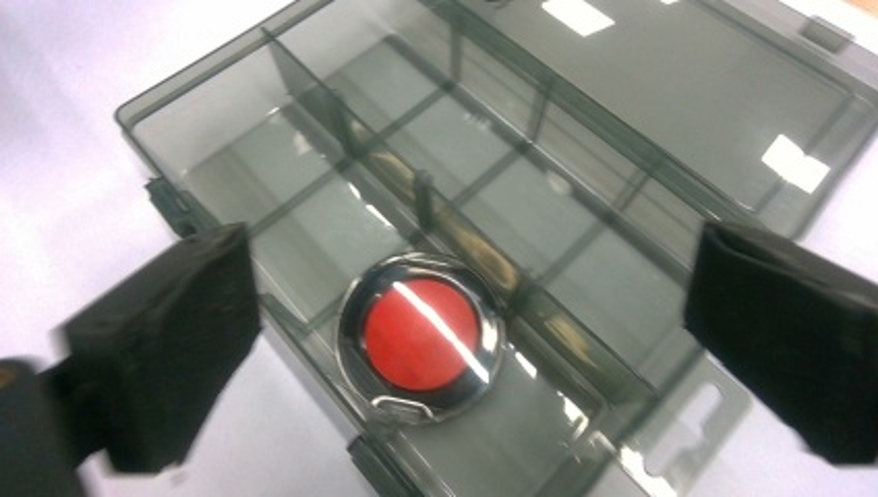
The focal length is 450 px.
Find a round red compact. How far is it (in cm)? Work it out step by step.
Pixel: (419, 324)
Opposite edges: (420, 253), (420, 419)
Size in the image = 419 - 253 = 166 px
Actual size ≈ 5.9 cm
Depth = focal length × actual size / size in the image = 450 × 5.9 / 166 = 16.0 cm
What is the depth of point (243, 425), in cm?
15.6
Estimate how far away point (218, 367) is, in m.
0.072
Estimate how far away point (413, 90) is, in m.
0.215
